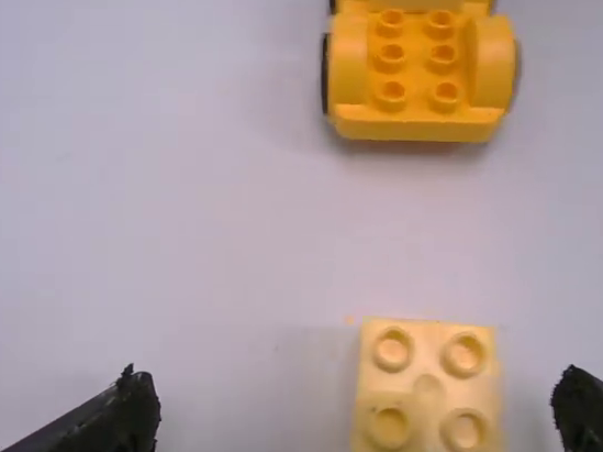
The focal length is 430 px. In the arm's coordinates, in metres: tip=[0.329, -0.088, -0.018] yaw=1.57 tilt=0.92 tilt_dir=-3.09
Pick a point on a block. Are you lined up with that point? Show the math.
Block: pixel (426, 412)
Going straight down, the gripper lands at: (348, 397)
Gap right in the image ~ 0.017 m
Gap up in the image ~ -0.004 m
Image right, in the arm's axes = (cos(yaw), sin(yaw)) = (cos(1.57), sin(1.57)) = (0.001, 1.000)
Image up, in the arm's axes = (-sin(yaw), cos(yaw)) = (-1.000, 0.001)
Move = gap right * image right + gap up * image up = 0.017 * (0.001, 1.000) + (-0.004) * (-1.000, 0.001) = (0.004, 0.017) m
New position = tip + move = (0.329, -0.088) + (0.004, 0.017) = (0.333, -0.071) m
Length of the move = sqrt(0.004**2 + 0.017**2) = 0.017 m
Lined up (within 0.02 m)? 0.017 < 0.02, so yes
